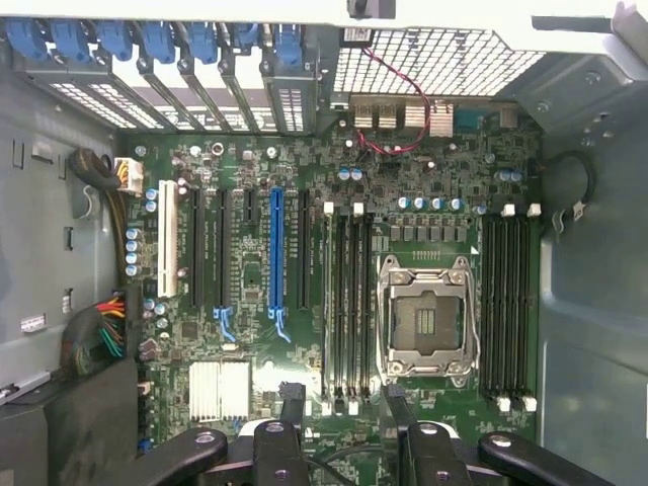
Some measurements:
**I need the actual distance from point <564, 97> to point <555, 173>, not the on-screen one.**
Close to 8.3 centimetres.

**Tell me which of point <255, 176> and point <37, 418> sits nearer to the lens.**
It looks like point <37, 418> is nearer.

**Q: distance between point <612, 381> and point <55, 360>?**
Straight line: 33.6 centimetres.

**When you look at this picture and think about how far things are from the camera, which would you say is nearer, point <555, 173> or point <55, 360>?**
Point <55, 360> is closest.

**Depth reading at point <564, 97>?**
It's 23.1 centimetres away.

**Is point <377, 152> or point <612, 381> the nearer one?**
Pretty sure it's point <612, 381>.

